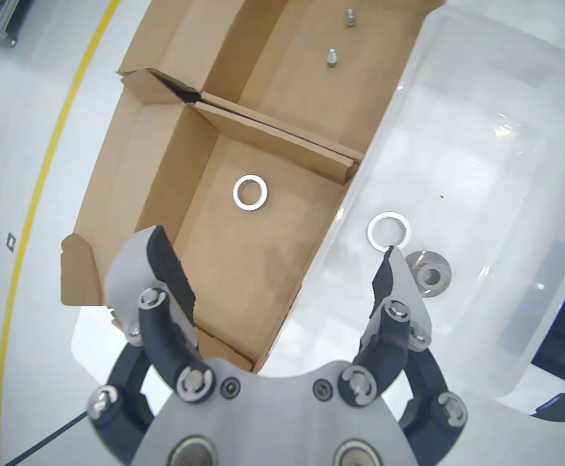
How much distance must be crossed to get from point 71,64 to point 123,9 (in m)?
0.529

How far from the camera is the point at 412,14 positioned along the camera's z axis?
0.265 m

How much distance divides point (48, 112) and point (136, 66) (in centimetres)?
184.2

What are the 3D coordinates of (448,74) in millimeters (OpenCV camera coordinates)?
(206, -197, 259)

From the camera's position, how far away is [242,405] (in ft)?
0.177

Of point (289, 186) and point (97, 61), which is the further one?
point (97, 61)

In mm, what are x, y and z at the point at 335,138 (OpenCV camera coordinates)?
(70, -124, 288)

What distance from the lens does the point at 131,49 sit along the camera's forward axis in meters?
0.360

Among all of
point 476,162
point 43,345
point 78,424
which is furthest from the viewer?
point 43,345

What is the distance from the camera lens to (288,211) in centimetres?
30.1

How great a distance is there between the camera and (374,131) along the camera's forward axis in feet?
0.908

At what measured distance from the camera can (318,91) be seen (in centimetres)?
29.4

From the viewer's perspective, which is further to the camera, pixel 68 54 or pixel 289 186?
pixel 68 54

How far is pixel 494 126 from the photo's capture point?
0.249 meters

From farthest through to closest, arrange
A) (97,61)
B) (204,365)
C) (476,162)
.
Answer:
(97,61)
(476,162)
(204,365)

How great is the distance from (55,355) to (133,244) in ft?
7.344

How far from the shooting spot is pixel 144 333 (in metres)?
0.069

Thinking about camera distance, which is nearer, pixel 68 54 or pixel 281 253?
pixel 281 253

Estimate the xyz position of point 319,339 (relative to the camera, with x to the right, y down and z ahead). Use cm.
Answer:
(5.0, 14.4, 29.0)

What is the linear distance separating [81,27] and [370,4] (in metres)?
2.181

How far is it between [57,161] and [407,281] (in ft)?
6.947

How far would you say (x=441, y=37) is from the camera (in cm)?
25.9

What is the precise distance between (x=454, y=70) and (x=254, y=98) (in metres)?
0.260
